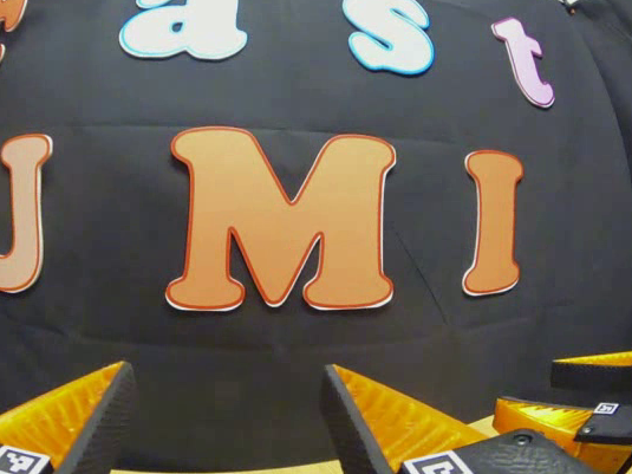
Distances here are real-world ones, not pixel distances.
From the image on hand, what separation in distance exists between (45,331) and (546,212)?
753 mm

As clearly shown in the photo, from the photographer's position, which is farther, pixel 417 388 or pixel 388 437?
pixel 417 388

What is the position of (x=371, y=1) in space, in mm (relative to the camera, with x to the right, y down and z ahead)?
(117, -433, 513)

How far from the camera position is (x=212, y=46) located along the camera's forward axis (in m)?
0.448

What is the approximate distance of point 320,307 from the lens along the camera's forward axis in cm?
47.1

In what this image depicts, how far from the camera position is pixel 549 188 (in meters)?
0.502

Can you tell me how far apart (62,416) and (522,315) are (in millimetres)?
555

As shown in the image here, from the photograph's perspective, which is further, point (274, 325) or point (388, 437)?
point (274, 325)

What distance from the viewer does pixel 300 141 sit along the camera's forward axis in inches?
18.77

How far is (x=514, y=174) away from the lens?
50.5 centimetres

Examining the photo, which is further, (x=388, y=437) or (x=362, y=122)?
(x=362, y=122)

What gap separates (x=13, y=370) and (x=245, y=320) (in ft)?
1.216

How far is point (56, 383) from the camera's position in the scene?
415 mm

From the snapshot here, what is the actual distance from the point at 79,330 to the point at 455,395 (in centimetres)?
53.7

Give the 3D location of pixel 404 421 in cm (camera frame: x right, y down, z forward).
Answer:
(3.0, 6.4, 10.2)

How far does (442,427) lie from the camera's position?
9.5 cm

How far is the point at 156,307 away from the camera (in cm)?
44.9

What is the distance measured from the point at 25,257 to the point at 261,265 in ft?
1.062

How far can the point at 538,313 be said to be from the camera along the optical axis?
48.3cm

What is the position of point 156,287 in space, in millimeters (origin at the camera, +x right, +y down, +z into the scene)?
(-200, 77, 447)

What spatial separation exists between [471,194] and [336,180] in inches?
7.83
